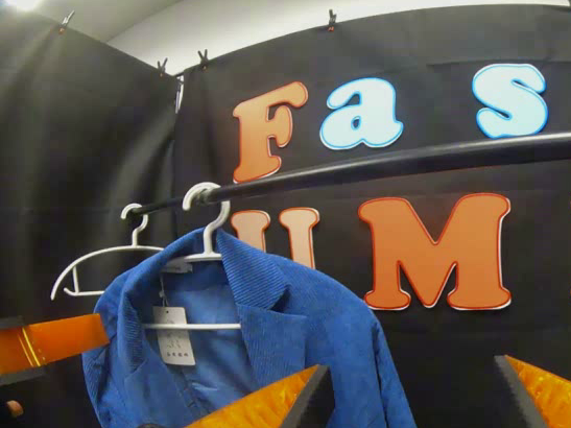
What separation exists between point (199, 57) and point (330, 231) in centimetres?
98.7

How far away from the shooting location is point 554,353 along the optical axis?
0.546 metres

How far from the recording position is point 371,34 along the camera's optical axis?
2.940ft

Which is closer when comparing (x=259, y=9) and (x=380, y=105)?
(x=380, y=105)

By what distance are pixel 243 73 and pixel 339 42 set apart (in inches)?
14.12

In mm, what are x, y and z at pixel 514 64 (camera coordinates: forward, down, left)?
(666, -480, -569)

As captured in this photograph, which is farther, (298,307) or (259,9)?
(259,9)

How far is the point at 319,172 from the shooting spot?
0.259m

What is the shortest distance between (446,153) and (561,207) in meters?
0.650

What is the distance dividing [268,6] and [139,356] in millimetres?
1390

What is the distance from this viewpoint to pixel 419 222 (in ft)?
2.461

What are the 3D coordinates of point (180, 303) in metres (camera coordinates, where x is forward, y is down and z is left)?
(0.427, 0.130, 0.150)

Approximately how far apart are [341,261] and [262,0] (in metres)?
1.247

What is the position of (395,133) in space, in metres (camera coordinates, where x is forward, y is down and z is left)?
(0.809, -0.240, -0.272)

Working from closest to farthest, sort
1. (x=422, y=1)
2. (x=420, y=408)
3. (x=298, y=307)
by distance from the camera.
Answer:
(x=298, y=307) → (x=420, y=408) → (x=422, y=1)

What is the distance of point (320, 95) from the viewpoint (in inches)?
37.04

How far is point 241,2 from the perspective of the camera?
4.031 feet

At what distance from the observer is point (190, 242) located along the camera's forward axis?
411mm

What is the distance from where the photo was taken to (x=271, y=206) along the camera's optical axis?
0.966 metres

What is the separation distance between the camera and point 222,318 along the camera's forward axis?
1.375 feet

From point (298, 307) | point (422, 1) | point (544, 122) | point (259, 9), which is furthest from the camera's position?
point (259, 9)

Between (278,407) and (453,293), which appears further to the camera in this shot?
(453,293)

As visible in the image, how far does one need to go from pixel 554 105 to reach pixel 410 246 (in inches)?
22.38
